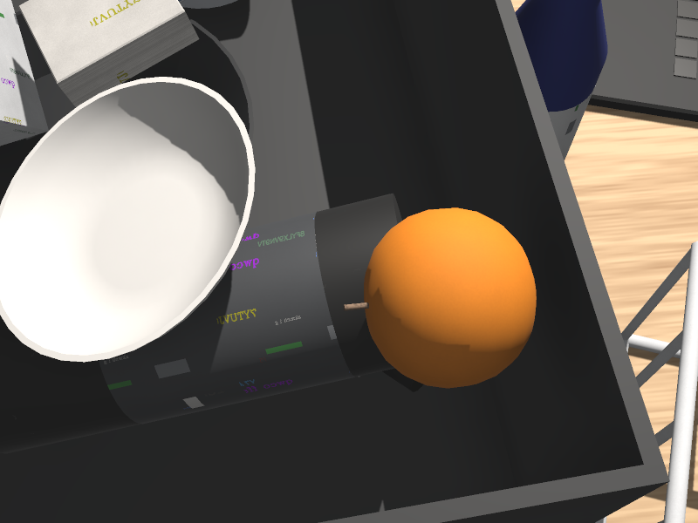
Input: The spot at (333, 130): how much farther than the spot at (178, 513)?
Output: I'd say 11.4cm.
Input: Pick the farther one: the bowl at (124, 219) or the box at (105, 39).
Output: That's the box.
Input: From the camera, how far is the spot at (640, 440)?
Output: 29.0cm or so.
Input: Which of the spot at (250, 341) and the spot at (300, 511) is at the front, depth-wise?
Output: That's the spot at (250, 341).
